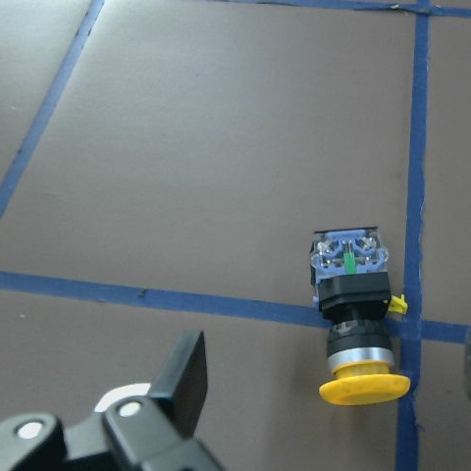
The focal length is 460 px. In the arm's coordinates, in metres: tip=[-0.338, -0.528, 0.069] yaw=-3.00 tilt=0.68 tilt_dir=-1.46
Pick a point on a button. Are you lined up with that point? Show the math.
Button: pixel (354, 314)
Where the gripper would land if lowered straight down: (328, 370)
Offset right in the picture ≈ 0.012 m
Offset up in the picture ≈ 0.025 m
Picture right, in the arm's axes = (cos(yaw), sin(yaw)) = (cos(-3.00), sin(-3.00)) = (-0.990, -0.141)
Picture up, in the arm's axes = (-sin(yaw), cos(yaw)) = (0.141, -0.990)
Move = offset right × picture right + offset up × picture up = 0.012 × (-0.990, -0.141) + 0.025 × (0.141, -0.990) = (-0.008, -0.026) m
Goal = tip + move = (-0.338, -0.528) + (-0.008, -0.026) = (-0.346, -0.554) m
Distance to move = √((-0.008)² + (-0.026)²) = 0.027 m
Lined up (within 0.02 m)? 0.027 ≥ 0.02, so no
